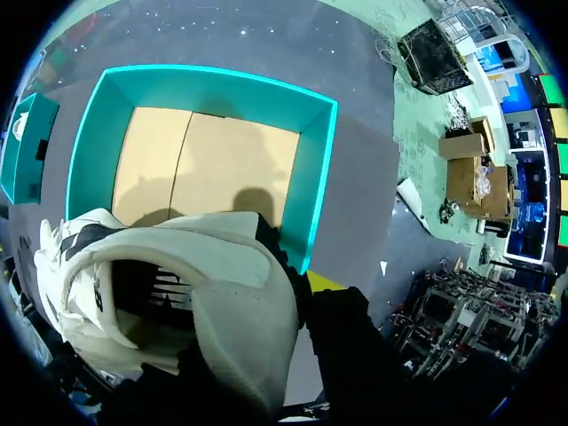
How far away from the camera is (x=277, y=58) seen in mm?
980

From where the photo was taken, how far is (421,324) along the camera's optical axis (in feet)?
3.863

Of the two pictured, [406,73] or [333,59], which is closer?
[333,59]

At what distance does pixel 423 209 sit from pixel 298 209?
1786 millimetres

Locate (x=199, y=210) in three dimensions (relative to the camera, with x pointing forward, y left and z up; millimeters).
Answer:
(308, 158, -12)

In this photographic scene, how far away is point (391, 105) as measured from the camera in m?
1.325

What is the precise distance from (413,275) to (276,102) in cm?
204.5

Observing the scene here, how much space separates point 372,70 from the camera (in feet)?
4.105

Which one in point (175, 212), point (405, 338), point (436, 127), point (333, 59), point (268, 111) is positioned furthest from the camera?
point (436, 127)

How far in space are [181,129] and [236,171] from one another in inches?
5.37

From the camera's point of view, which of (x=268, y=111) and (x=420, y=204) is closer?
(x=268, y=111)

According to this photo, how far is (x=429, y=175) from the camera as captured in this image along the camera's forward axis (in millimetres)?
1496

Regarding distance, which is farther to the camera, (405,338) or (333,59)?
(405,338)

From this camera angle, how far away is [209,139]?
303 millimetres

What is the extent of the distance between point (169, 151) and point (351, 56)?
1.657m

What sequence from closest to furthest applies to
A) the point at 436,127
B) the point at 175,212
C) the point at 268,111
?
the point at 268,111 → the point at 175,212 → the point at 436,127

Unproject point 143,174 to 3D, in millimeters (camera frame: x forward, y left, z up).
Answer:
(273, 271, 56)

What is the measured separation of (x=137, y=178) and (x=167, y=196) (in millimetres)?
78

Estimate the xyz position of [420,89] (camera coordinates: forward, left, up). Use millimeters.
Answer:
(1410, -1471, 1282)

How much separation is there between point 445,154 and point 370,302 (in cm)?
178.0

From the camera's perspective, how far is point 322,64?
1119mm

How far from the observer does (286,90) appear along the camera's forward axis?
20.5 centimetres

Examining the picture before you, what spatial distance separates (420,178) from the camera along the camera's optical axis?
1450 mm
